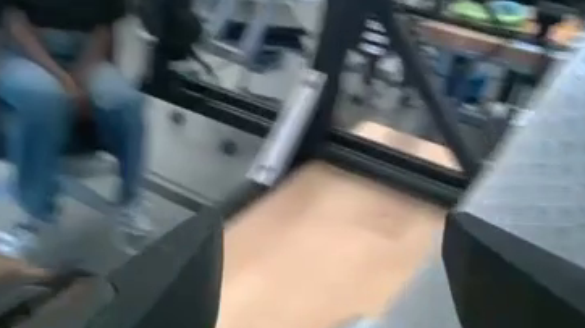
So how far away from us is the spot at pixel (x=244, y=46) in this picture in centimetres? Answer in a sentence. Judging by eye, the spot at pixel (x=244, y=46) is 267.8 centimetres from the camera.
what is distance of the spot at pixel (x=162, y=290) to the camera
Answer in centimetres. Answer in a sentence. The image puts the spot at pixel (x=162, y=290) at a depth of 7.4 centimetres.
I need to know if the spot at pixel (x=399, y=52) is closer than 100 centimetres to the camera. yes
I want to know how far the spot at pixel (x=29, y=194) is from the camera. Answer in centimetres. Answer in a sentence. The range from the camera to the spot at pixel (x=29, y=194) is 139.1 centimetres.
